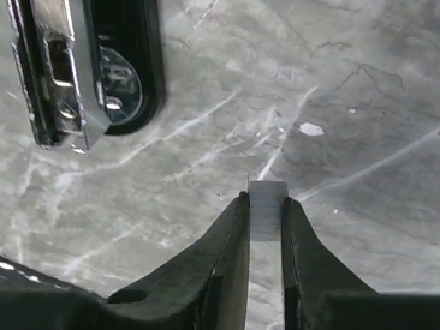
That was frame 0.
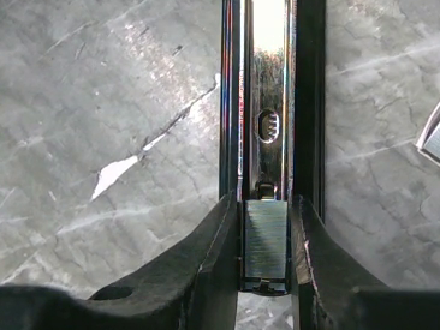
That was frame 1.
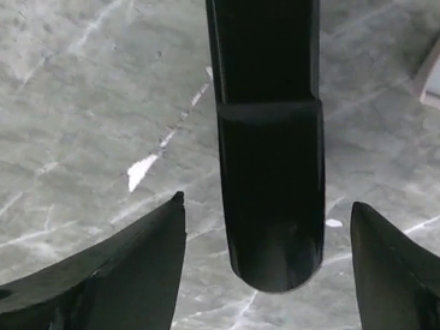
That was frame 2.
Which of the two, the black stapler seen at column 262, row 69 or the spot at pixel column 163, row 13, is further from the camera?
the spot at pixel column 163, row 13
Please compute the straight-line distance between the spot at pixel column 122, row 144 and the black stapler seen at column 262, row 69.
3.5 inches
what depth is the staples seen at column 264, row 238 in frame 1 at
5.3 inches
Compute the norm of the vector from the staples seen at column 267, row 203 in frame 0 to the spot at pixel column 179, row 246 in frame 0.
2.3 inches
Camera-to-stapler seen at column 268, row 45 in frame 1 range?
5.2 inches
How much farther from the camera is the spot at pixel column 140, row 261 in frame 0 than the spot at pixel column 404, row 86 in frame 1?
2.7 inches
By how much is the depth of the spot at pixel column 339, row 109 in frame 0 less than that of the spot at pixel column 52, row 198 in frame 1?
1.5 inches
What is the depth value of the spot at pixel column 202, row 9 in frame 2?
5.9 inches
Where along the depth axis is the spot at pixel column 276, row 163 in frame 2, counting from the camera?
4.8 inches
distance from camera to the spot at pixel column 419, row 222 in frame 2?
8.2 inches
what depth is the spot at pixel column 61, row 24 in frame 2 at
6.1 inches
